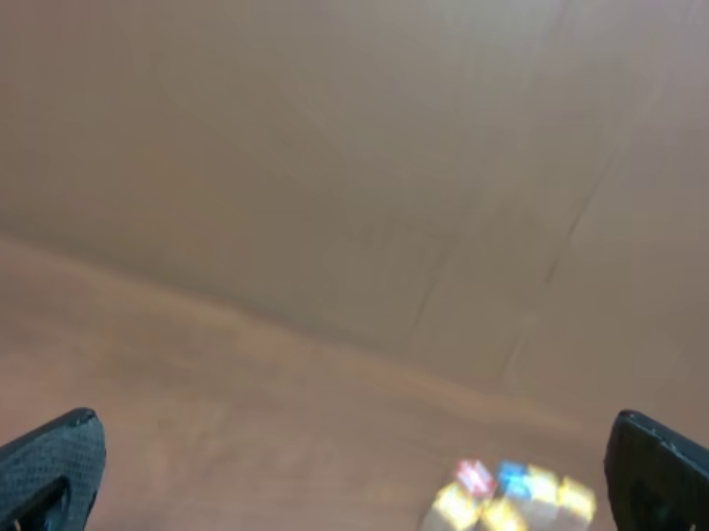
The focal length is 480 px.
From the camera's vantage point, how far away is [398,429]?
0.513 m

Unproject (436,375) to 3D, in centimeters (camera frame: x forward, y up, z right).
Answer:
(67.1, -15.4, 11.4)

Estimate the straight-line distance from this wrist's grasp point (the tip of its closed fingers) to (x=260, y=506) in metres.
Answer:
0.306

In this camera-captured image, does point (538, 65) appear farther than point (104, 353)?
Yes

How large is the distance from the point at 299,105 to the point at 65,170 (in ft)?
0.988

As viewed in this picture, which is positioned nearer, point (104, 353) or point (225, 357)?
point (104, 353)

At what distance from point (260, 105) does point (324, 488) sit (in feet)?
1.375

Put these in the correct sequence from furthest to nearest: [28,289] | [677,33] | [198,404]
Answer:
[677,33]
[28,289]
[198,404]

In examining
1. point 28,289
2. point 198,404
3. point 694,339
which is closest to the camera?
point 198,404

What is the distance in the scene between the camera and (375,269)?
2.070 ft

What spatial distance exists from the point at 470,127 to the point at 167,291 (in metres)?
0.436

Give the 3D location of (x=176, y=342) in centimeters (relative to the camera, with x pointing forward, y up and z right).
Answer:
(52.1, -8.5, -19.5)

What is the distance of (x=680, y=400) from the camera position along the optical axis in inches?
28.33

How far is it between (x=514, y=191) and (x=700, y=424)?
491 mm

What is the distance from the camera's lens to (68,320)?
490mm

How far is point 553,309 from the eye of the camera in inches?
25.97

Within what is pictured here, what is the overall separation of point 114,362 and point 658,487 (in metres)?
0.473

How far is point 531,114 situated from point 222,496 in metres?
0.519

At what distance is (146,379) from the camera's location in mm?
445

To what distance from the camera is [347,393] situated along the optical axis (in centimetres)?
54.8

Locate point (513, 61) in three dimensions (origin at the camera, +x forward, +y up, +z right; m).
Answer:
(0.556, 0.237, 0.184)

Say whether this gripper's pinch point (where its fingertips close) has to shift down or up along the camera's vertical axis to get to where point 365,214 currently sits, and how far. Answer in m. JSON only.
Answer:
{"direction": "up", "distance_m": 0.098}

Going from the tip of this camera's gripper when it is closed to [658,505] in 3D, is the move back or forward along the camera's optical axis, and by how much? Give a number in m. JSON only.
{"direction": "back", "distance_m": 0.018}

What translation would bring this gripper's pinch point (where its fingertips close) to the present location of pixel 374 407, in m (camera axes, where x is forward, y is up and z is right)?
(0.442, -0.126, 0.024)

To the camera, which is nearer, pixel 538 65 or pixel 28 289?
pixel 28 289

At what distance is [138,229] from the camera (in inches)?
23.94

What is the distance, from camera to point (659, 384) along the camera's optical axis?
70.9cm
